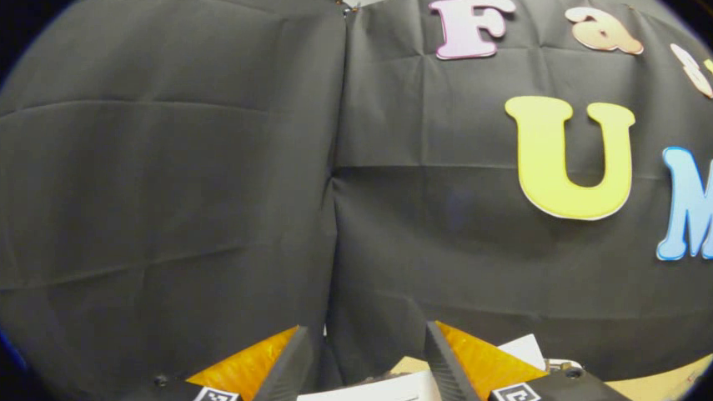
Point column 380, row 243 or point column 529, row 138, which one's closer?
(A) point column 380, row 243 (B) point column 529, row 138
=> B
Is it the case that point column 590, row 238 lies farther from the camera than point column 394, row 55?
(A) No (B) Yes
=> A
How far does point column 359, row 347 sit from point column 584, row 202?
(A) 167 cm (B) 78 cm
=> B
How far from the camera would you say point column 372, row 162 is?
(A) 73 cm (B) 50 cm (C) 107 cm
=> A
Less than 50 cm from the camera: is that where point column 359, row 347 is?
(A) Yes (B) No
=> B
